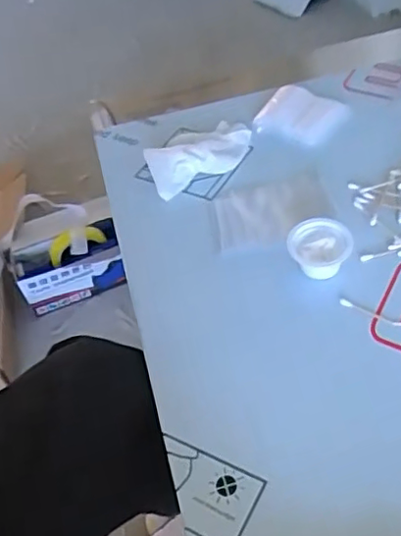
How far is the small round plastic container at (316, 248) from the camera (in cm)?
50.5
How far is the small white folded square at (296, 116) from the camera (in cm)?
64.4
